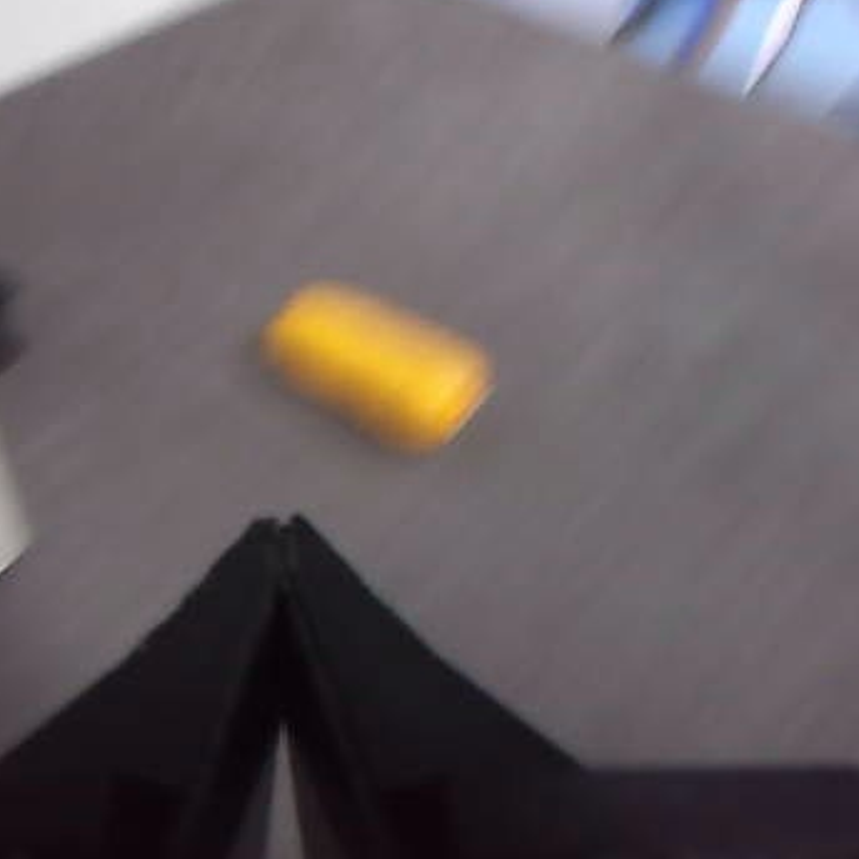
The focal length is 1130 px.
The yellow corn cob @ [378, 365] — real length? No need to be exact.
around 14 cm
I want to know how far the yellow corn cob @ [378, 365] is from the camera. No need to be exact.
around 62 cm
